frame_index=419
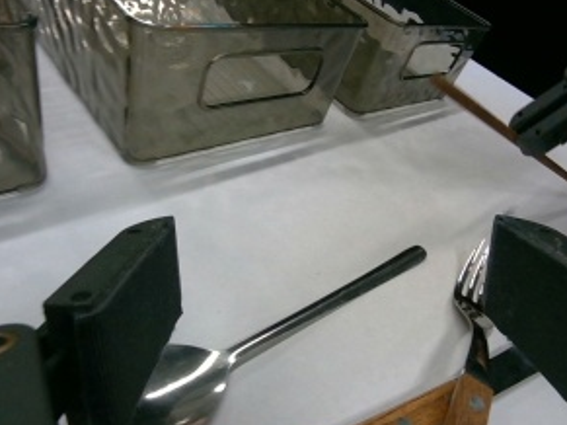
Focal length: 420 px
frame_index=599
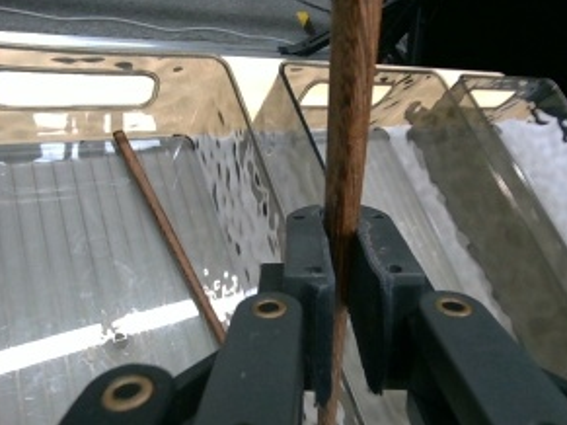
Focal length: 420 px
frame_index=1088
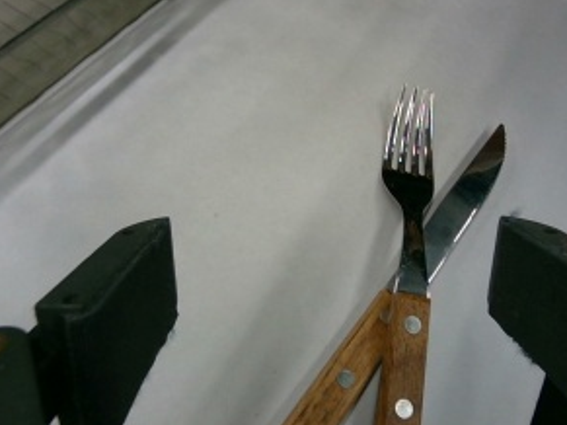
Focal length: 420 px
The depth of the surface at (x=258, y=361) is 0.153 metres.
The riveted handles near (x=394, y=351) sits 0.140 metres from the camera.
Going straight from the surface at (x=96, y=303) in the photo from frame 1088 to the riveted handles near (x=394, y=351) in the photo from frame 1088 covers 0.104 metres.
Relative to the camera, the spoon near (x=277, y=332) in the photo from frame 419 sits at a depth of 0.178 metres.
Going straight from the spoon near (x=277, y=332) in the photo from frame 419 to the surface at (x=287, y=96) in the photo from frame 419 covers 0.145 metres.
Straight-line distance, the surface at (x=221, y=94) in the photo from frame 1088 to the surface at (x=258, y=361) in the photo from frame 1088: 0.124 metres.
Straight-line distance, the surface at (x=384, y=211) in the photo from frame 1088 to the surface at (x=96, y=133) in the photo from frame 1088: 0.132 metres.
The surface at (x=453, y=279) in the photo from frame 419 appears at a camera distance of 0.233 metres.
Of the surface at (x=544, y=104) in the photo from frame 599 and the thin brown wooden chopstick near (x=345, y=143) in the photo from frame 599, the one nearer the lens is the thin brown wooden chopstick near (x=345, y=143) in the photo from frame 599.
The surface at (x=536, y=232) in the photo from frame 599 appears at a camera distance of 0.311 metres.
